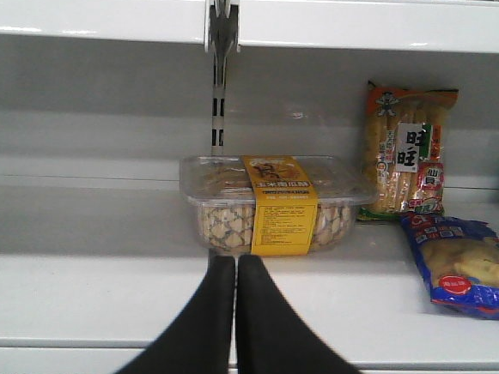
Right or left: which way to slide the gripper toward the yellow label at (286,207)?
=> Right
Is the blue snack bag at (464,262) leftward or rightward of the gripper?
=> Right
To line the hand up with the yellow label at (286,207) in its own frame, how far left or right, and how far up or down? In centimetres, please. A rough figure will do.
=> 6 cm to the right, 13 cm down
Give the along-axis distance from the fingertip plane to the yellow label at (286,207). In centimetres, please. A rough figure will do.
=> 34 cm
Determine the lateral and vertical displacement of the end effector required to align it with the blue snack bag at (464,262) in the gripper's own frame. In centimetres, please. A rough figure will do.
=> 25 cm to the right, 18 cm down
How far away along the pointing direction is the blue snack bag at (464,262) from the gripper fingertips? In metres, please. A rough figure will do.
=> 0.30 m
